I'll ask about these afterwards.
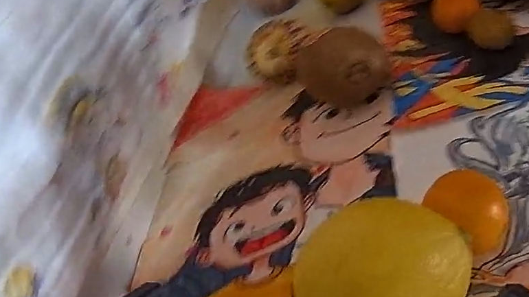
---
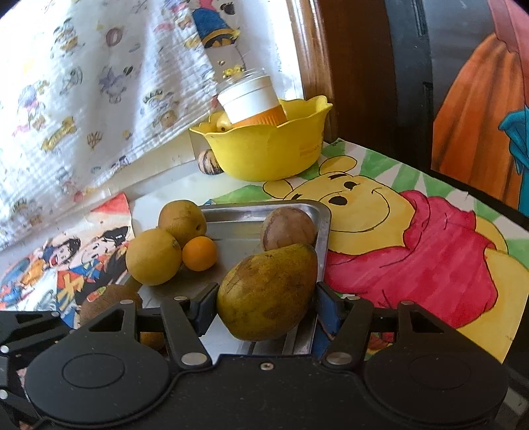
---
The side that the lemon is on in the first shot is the right.
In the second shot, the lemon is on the left.
